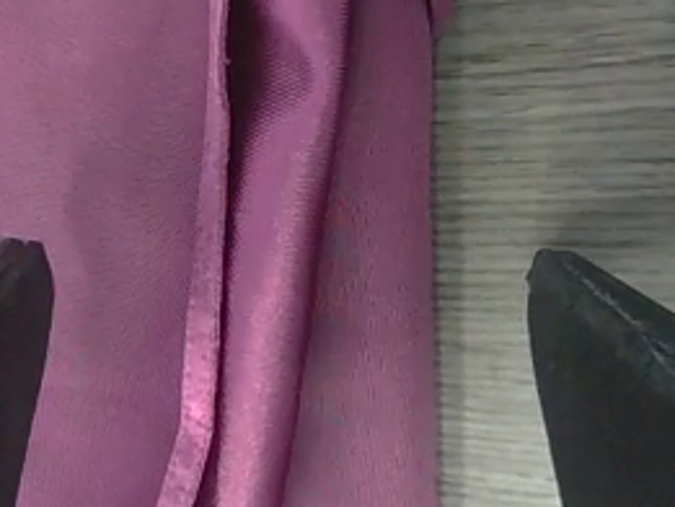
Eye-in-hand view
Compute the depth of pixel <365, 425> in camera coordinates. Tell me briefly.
Pixel <365, 425> appears at a camera distance of 165 mm.
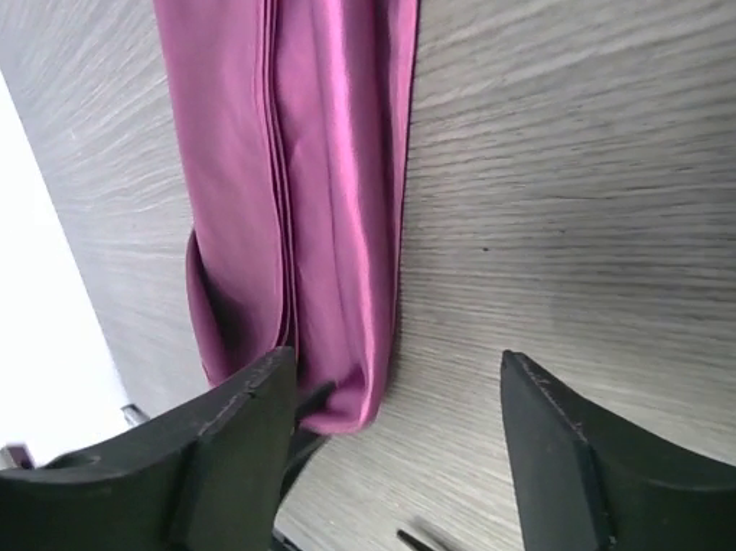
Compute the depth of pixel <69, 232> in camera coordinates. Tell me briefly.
Pixel <69, 232> appears at a camera distance of 709 mm.
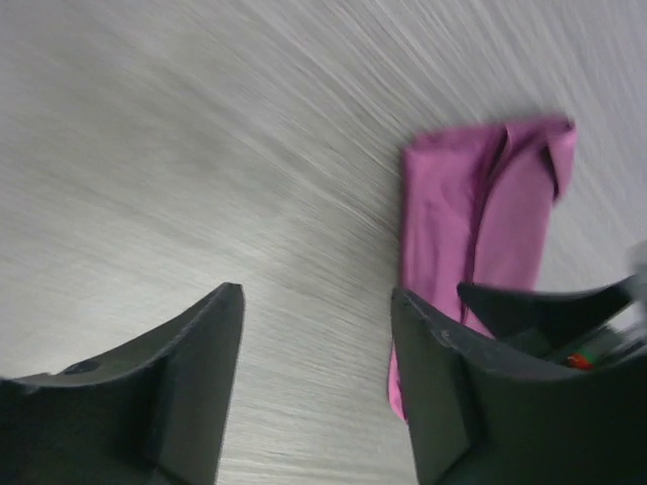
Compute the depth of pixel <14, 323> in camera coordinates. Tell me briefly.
Pixel <14, 323> appears at a camera distance of 185 mm.
